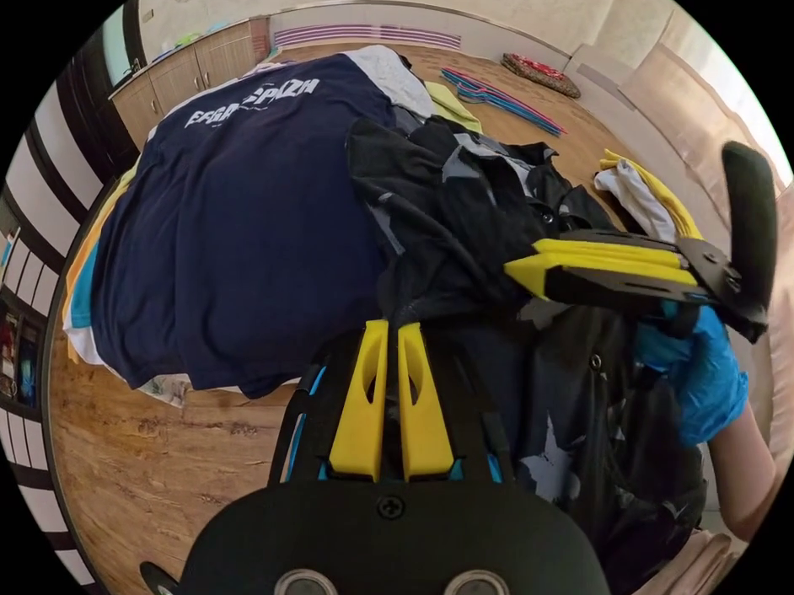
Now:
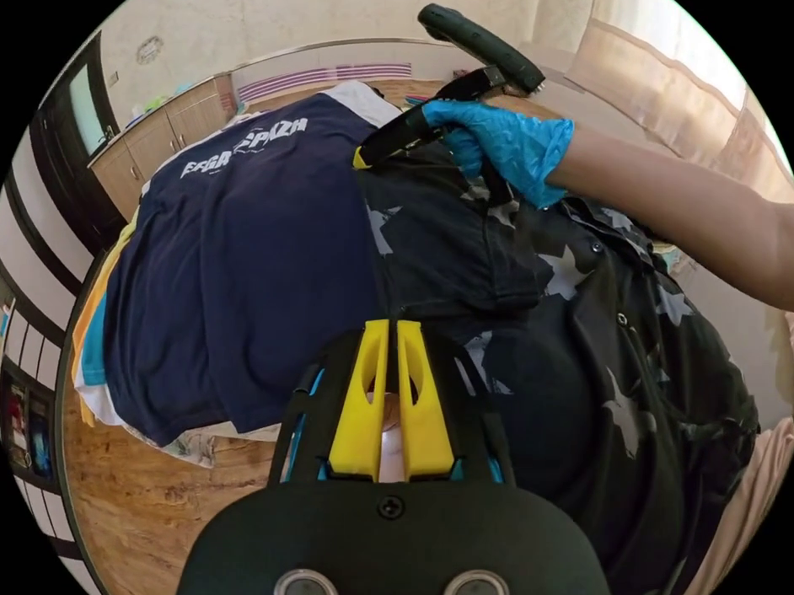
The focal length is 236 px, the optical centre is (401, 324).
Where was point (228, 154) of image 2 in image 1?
[235, 107]
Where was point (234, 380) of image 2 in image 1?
[194, 344]
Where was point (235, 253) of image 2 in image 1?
[208, 223]
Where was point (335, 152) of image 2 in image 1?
[335, 121]
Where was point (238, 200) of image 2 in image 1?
[221, 166]
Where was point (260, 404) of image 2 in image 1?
[213, 369]
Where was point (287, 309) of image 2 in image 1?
[245, 287]
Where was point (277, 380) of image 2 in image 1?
[229, 351]
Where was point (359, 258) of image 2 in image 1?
[320, 245]
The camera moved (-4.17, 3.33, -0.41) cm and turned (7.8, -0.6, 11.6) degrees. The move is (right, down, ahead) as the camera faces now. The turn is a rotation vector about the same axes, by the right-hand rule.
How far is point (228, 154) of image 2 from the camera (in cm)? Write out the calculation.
Same point in image 1: (235, 107)
Lens distortion: too large to triangulate
Estimated depth ≈ 30.9 cm
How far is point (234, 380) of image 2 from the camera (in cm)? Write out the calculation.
Same point in image 1: (194, 344)
Lens distortion: too large to triangulate
Estimated depth ≈ 17.7 cm
